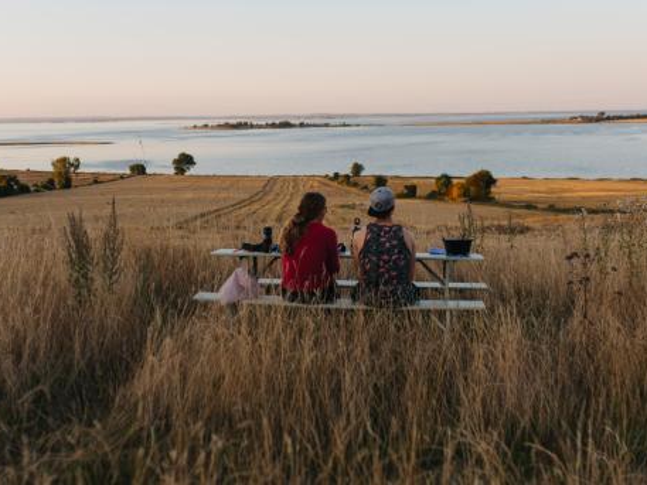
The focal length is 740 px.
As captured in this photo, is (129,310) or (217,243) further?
(217,243)

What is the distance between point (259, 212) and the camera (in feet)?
190

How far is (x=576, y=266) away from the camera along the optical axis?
23.5 feet

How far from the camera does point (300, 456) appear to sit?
330 cm

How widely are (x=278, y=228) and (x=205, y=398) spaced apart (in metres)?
25.4

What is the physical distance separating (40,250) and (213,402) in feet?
15.5

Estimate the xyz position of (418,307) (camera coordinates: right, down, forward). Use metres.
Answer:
(0.68, 0.47, 5.29)

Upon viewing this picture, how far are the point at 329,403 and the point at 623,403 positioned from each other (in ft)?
4.70

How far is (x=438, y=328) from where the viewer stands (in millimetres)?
4996

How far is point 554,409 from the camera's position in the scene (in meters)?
3.65

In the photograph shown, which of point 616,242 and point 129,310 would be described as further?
point 616,242

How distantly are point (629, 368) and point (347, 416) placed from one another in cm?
157

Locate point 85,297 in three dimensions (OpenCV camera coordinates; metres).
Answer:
(-1.67, 0.39, 5.29)

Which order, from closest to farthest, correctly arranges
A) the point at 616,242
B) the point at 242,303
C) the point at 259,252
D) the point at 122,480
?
the point at 122,480 → the point at 242,303 → the point at 259,252 → the point at 616,242

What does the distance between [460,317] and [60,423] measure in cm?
303

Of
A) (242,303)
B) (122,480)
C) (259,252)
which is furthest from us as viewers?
(259,252)

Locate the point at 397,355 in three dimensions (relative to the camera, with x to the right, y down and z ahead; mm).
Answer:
(444, 683, 4468)

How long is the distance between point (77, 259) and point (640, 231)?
17.0ft

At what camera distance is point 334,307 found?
17.1ft

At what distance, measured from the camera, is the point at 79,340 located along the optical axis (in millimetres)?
4595

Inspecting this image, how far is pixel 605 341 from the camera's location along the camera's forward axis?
429cm

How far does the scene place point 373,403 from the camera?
375 cm

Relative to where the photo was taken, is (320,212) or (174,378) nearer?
(174,378)
